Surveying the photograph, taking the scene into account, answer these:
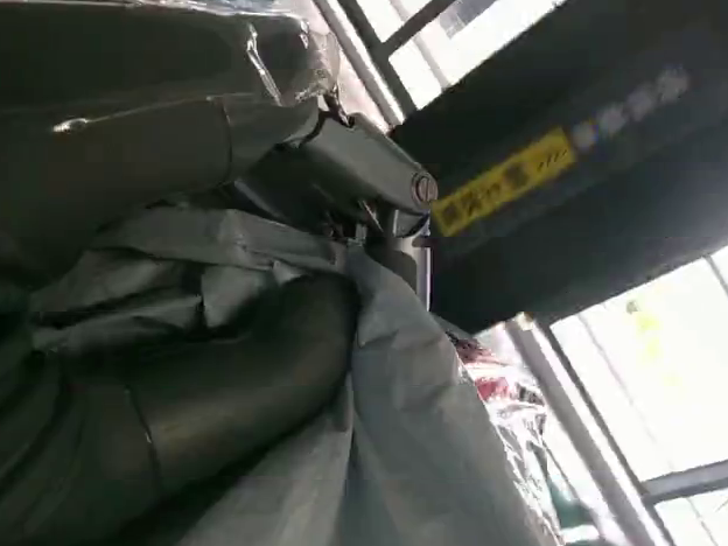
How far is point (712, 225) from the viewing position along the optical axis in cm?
23.1

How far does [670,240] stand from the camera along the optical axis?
0.239 m

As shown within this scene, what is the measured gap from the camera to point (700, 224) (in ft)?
0.765

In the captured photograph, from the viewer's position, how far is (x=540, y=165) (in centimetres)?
26.0

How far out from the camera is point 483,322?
0.282 m

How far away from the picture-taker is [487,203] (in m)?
0.273
